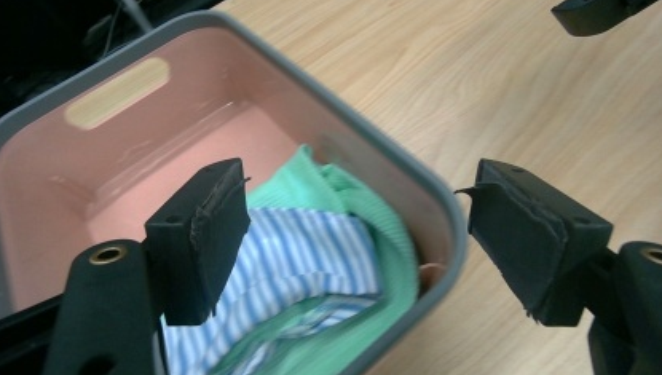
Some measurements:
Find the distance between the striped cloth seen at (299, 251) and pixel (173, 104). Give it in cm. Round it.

18 cm

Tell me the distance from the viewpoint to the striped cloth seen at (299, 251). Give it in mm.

207 mm

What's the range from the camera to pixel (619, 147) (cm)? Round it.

24 cm

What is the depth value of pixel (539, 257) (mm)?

77 mm

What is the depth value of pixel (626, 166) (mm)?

233 mm

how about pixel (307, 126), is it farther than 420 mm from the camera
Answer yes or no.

no

